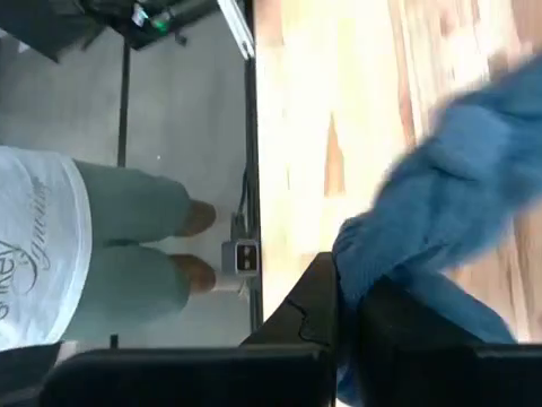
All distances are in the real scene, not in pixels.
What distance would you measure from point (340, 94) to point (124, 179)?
0.639 meters

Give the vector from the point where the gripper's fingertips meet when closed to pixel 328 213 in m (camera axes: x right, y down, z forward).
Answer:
(0.053, -0.006, 0.364)

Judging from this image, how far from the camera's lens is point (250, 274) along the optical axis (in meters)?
0.494

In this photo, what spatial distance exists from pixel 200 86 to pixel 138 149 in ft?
1.722

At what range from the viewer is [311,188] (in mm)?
491

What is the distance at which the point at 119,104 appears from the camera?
2.306 meters

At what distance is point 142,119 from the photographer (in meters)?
2.150

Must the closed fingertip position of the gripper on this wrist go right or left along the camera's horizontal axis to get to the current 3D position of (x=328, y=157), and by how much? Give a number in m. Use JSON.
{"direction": "right", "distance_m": 0.055}

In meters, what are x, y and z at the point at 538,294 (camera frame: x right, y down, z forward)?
(0.259, 0.089, 0.329)

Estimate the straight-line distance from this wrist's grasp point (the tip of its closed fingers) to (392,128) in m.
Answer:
0.372

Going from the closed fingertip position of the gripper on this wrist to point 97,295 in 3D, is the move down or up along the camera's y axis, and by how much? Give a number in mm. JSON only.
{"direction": "down", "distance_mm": 179}

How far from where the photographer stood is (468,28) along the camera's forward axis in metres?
0.403

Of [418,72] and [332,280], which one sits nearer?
[332,280]

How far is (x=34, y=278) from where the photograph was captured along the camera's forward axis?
70.2cm

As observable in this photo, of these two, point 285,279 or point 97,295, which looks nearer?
point 285,279

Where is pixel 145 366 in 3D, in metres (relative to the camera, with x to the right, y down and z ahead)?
(-0.012, 0.016, 0.036)

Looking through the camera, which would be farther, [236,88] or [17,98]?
[17,98]

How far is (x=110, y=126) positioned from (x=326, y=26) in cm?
210.2

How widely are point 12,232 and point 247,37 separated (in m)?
0.518

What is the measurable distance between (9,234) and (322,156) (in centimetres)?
55.7

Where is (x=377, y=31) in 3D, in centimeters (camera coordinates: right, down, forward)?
(14.1, -22.7, 46.9)

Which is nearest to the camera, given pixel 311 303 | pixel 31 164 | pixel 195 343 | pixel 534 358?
pixel 534 358

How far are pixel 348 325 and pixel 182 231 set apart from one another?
108.1cm

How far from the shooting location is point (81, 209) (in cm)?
77.6

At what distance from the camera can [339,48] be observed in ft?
1.636

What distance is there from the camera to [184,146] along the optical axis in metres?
1.922

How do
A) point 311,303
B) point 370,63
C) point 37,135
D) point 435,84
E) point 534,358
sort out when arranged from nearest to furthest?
point 534,358, point 311,303, point 435,84, point 370,63, point 37,135
